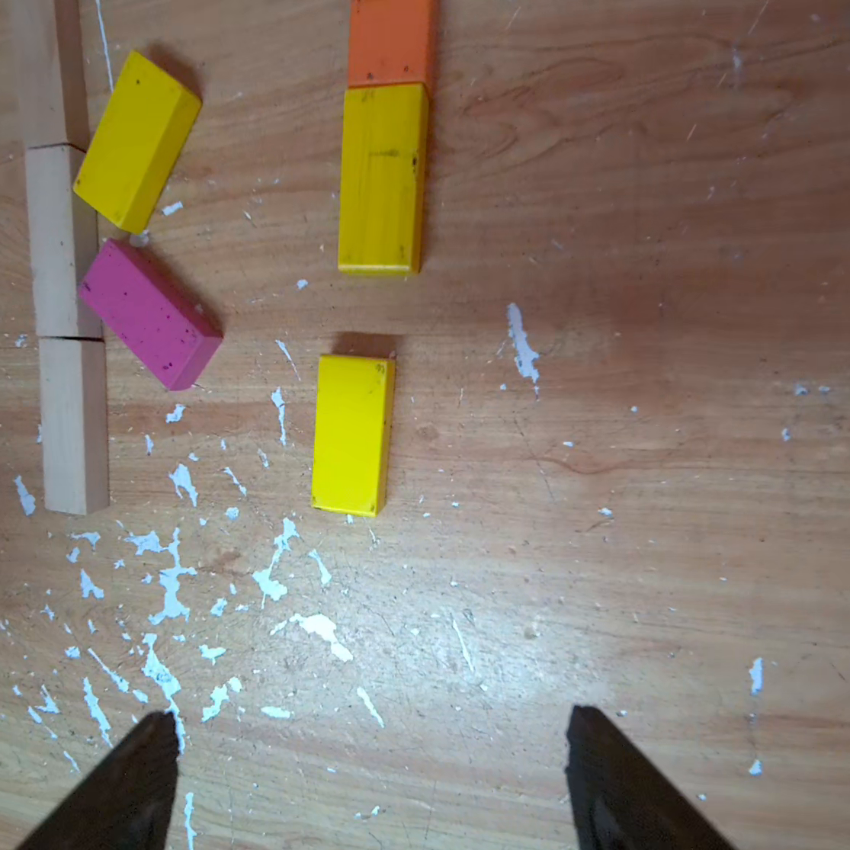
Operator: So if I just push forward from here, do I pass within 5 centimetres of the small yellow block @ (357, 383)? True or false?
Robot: true
